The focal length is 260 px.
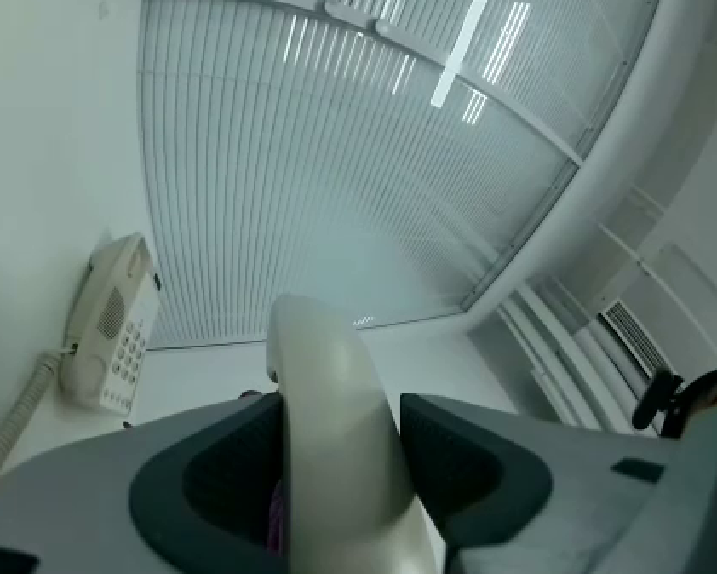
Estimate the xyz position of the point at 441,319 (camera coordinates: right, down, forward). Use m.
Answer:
(0.514, 0.202, 1.552)

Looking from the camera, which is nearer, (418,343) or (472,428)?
(472,428)

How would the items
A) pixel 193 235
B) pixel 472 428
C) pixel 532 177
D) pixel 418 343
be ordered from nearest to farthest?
pixel 472 428 → pixel 193 235 → pixel 532 177 → pixel 418 343

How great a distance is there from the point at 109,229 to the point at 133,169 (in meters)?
0.162

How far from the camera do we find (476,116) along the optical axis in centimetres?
63.0

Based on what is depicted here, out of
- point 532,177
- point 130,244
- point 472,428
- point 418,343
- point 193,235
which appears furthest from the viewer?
point 418,343

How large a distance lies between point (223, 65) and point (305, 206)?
39.6 centimetres

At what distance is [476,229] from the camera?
1.053 metres

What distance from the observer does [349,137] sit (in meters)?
0.568

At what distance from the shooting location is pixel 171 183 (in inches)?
18.83

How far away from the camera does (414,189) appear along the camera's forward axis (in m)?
0.768

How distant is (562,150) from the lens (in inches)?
32.64

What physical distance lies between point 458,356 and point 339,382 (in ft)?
5.861

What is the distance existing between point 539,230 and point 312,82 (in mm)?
1298

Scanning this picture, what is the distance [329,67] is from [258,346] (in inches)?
40.75

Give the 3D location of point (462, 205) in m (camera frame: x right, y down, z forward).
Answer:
(0.393, -0.304, 0.905)

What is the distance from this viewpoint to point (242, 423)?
0.211 ft

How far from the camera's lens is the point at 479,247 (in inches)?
46.33

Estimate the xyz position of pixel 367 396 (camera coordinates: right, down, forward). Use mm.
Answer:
(3, 42, 94)

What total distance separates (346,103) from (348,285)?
65.9cm

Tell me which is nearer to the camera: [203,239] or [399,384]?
[203,239]

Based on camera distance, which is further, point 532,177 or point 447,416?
point 532,177

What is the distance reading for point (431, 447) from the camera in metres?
0.073
